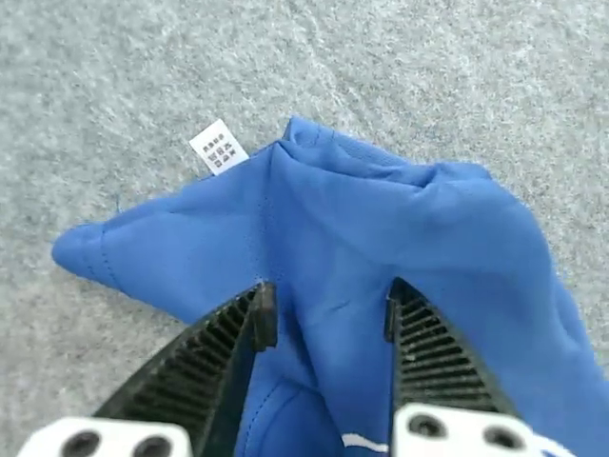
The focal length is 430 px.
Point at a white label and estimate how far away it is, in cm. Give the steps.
Pixel: (220, 147)
Endpoints: (204, 160), (234, 137)
Size in pixels = √((234 − 204)² + (160 − 137)²) = 38 px
Physical size ≈ 1.5 cm
Distance = focal length × physical size / size in pixels = 430 × 1.5 / 38 = 17.0 cm
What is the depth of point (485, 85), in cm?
19.0
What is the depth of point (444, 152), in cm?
18.3
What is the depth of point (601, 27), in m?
0.20
